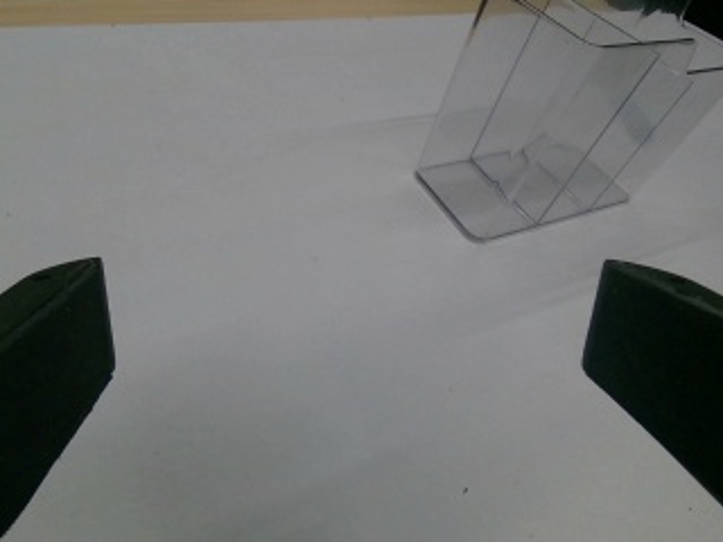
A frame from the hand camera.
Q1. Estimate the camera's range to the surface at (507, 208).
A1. Approximately 248 millimeters.

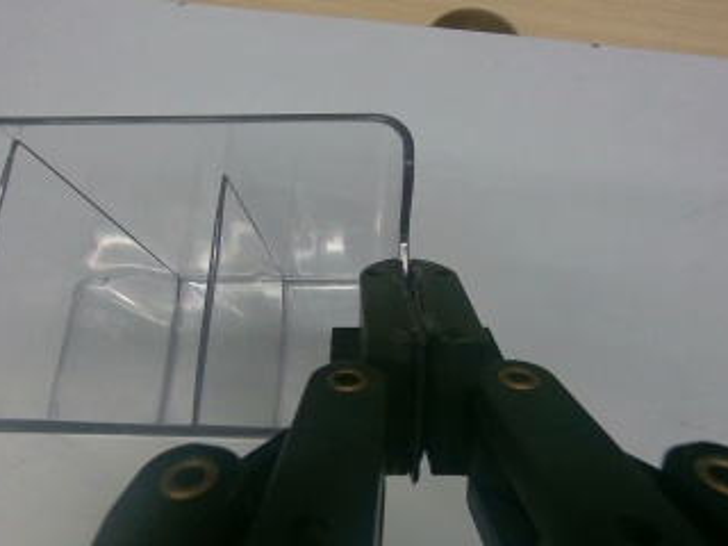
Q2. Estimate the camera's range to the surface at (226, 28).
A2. Approximately 238 millimeters.

